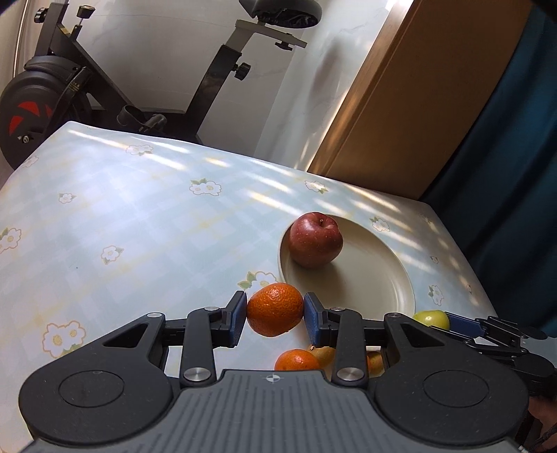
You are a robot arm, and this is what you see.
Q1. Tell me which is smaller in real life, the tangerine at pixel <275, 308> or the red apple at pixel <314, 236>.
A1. tangerine

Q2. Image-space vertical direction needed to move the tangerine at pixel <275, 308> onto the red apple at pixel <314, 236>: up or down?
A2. up

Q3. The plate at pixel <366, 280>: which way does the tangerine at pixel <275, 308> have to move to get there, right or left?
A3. right

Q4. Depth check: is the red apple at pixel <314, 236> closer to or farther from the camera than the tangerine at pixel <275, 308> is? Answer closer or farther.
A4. farther

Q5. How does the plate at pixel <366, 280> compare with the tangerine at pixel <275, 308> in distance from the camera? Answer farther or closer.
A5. farther

